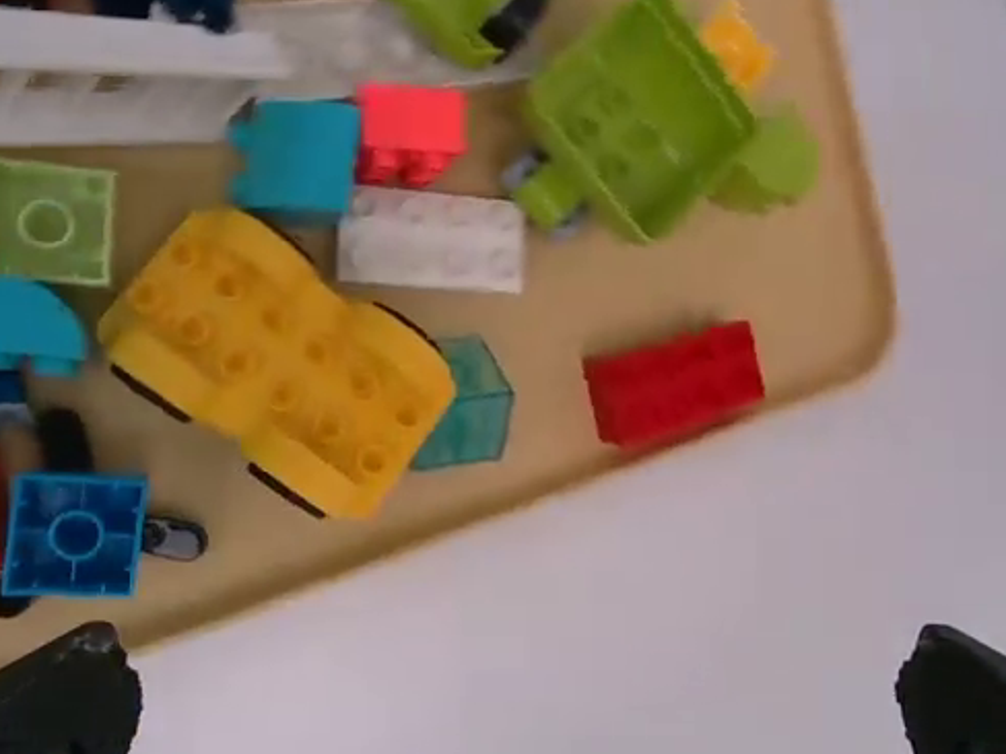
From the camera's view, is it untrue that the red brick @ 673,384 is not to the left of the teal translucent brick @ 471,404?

no

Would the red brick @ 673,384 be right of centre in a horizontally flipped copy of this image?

no

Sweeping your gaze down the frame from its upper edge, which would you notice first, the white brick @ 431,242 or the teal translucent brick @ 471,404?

the white brick

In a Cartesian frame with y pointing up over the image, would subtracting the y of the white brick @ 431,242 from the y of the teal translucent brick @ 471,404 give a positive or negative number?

negative

